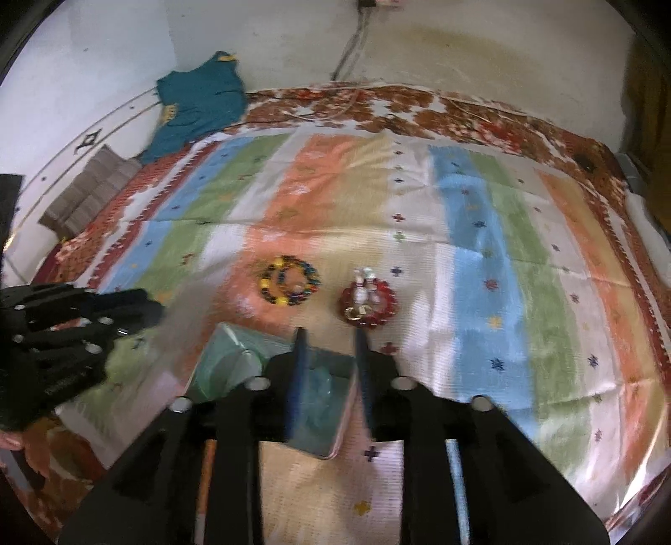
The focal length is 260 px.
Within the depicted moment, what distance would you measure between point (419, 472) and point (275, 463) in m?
0.223

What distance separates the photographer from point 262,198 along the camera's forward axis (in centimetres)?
46.4

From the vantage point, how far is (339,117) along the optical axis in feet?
2.306

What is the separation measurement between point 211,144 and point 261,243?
1.761ft

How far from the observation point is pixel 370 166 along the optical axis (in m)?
0.515

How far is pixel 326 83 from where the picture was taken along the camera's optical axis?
83.1 centimetres

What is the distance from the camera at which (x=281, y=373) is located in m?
0.085

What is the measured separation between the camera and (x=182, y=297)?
0.325 metres

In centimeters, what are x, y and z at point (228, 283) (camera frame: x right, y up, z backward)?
(-14.9, -1.3, -33.9)

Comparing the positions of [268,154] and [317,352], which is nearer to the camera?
[317,352]

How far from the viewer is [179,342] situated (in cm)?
27.9

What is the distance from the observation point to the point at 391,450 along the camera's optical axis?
0.647ft

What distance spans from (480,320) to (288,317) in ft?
0.804

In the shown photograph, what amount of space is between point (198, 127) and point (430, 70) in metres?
0.874

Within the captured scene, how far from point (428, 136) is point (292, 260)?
22.18 inches

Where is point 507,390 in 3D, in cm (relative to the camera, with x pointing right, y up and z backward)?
(20.0, -13.5, -22.9)

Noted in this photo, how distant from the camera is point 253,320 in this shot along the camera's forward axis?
0.311 meters

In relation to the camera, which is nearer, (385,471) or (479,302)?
(385,471)

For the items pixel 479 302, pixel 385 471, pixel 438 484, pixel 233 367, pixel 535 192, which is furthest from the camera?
pixel 535 192

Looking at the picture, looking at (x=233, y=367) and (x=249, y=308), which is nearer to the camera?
(x=233, y=367)

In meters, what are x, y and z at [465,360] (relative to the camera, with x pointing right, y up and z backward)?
(0.151, -0.100, -0.261)

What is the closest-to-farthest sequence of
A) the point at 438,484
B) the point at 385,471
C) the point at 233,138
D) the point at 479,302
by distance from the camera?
the point at 438,484 < the point at 385,471 < the point at 479,302 < the point at 233,138

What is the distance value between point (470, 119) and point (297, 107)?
600mm
